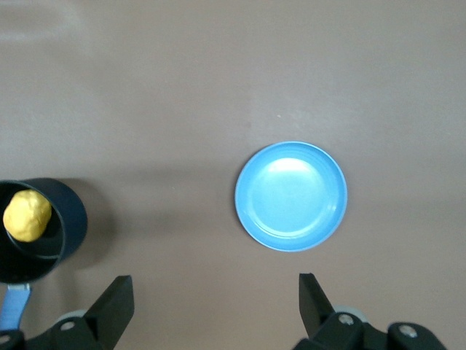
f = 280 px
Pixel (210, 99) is 0.0 centimeters above the table.
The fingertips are 35.6 centimeters off the table.
